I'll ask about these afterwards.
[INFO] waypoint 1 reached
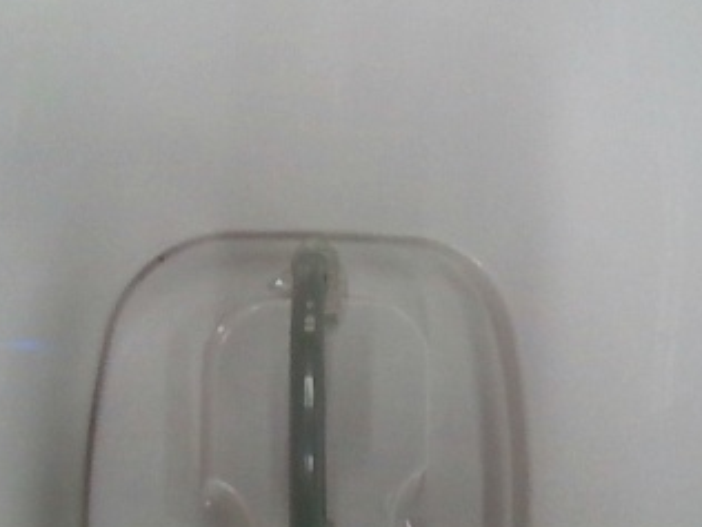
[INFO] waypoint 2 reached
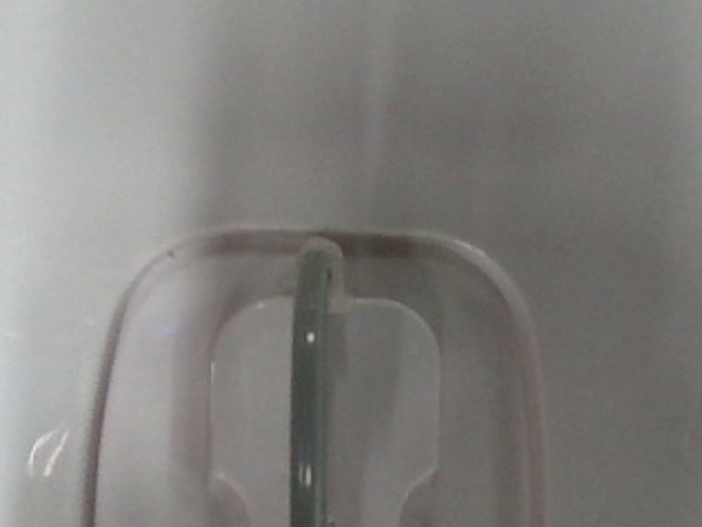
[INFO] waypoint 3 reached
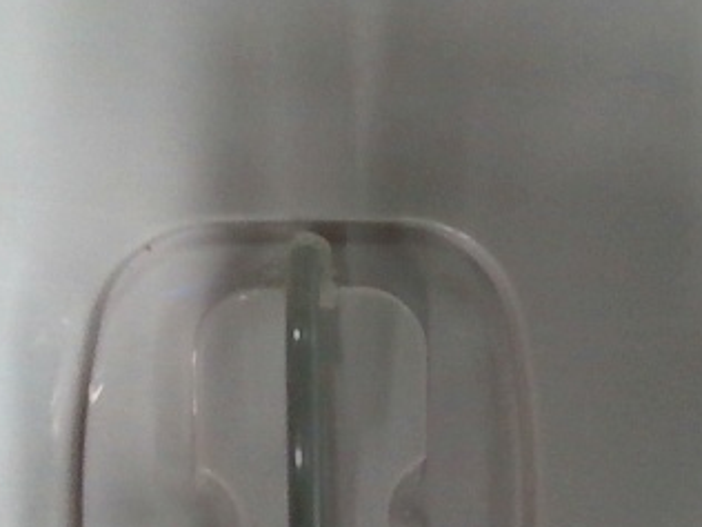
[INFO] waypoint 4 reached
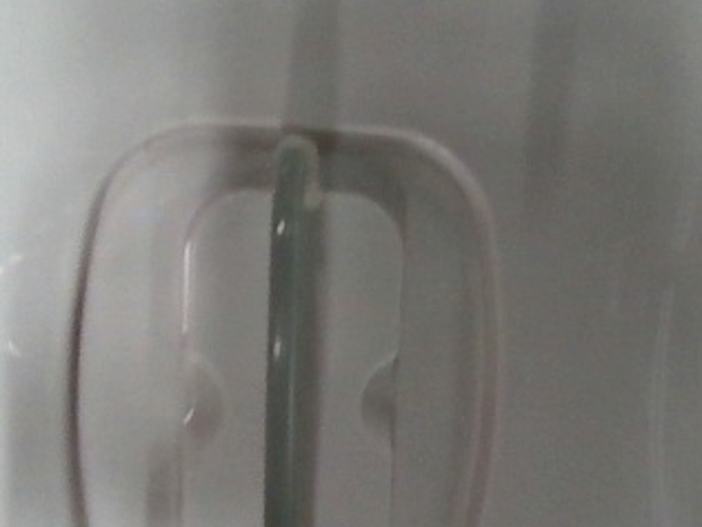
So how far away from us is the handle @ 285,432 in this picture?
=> Estimated at 9.0 in.
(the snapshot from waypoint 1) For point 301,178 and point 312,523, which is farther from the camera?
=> Point 301,178, by depth.
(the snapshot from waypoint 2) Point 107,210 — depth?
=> Point 107,210 sits about 7.8 in away.
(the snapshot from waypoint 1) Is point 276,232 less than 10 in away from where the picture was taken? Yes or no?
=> yes
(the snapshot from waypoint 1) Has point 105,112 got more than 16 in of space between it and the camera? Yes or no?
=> no
